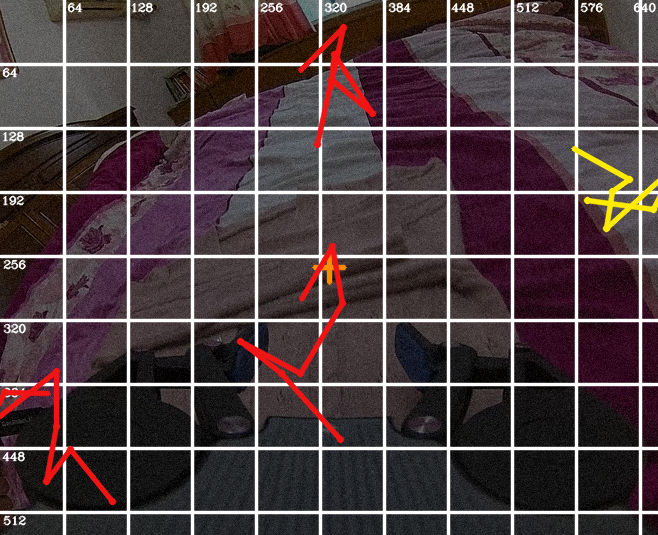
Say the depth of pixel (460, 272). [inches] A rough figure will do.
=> About 8 inches
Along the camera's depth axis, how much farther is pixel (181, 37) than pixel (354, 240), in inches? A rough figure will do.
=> About 71 inches
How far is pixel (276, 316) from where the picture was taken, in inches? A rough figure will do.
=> About 10 inches
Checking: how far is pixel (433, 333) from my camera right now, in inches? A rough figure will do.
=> About 8 inches
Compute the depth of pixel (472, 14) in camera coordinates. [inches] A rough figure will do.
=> About 63 inches
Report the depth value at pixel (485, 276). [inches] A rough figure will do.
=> About 9 inches
